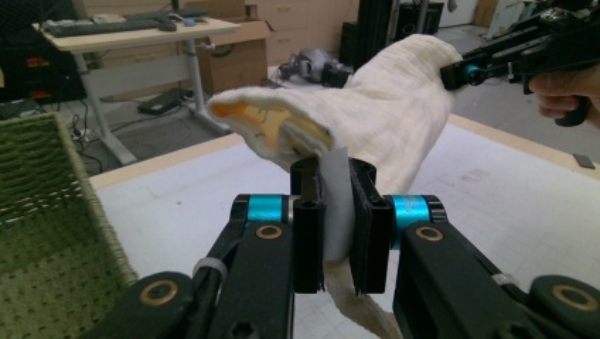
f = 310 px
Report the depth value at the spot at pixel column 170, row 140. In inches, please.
73.0

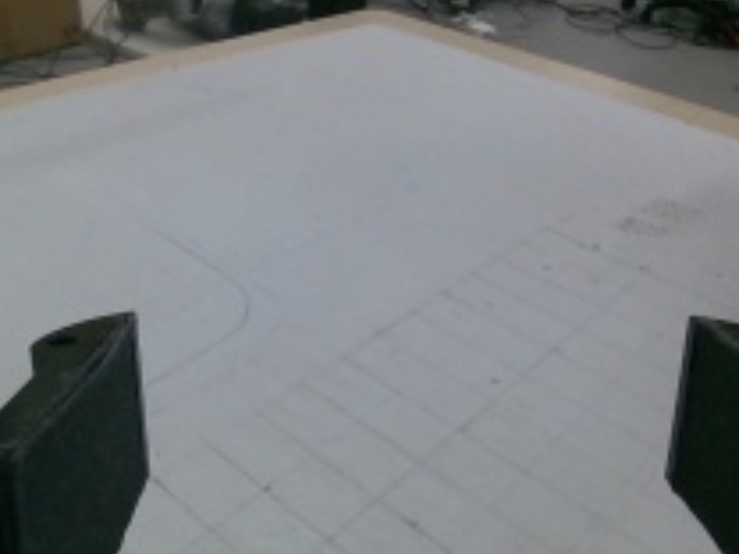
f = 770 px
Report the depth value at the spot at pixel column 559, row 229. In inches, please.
14.1

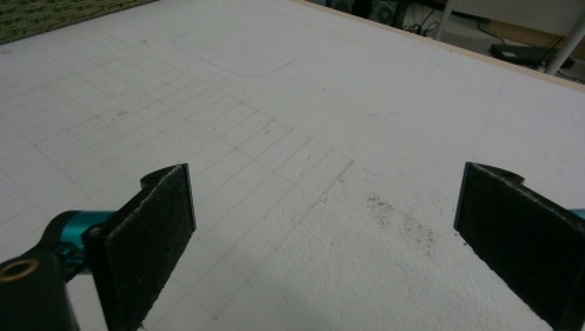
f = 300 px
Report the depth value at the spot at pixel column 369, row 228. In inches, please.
7.4

